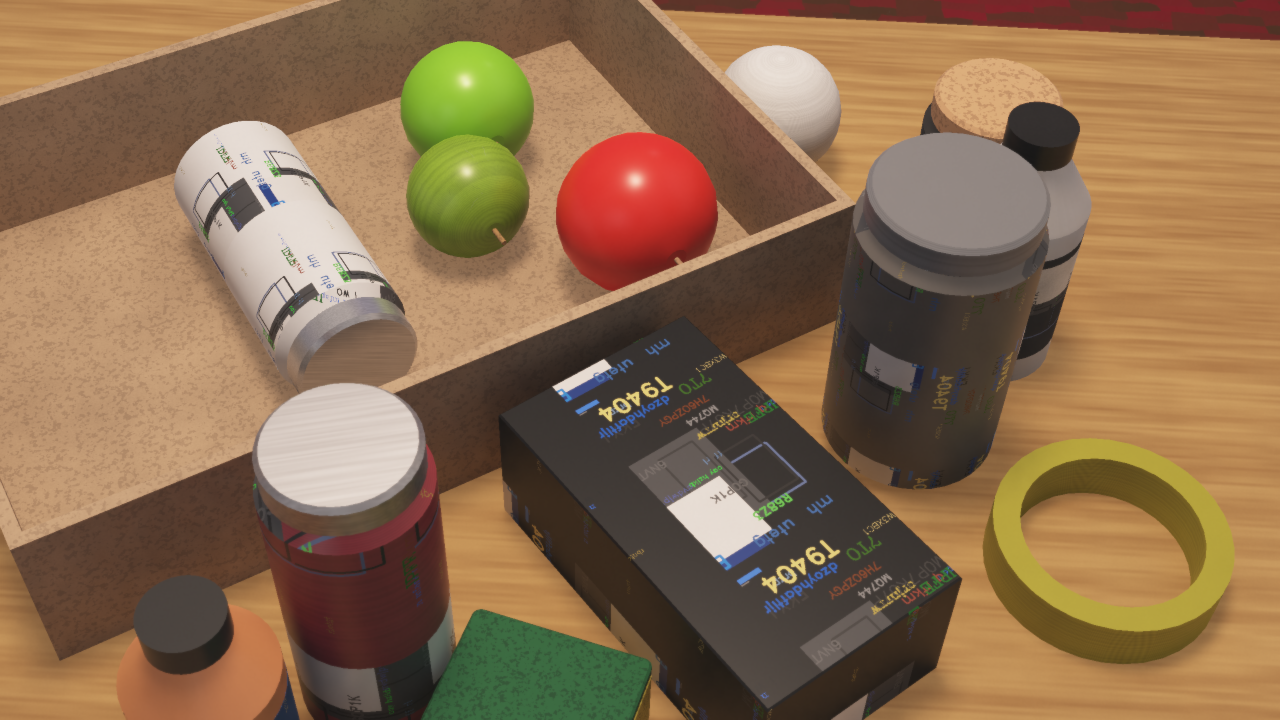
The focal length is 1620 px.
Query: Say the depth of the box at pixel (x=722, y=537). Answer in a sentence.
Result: It's 61.4 cm away.
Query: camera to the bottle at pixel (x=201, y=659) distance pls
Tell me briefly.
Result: Close to 52.3 cm.
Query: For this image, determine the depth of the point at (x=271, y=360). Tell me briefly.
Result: Approximately 75.2 cm.
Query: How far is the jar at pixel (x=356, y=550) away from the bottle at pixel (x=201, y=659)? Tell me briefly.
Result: About 6.0 cm apart.
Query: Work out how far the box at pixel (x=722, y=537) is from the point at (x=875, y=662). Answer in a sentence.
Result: The distance is about 7.3 cm.
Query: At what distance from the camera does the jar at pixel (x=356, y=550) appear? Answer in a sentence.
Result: I'd say 52.6 cm.
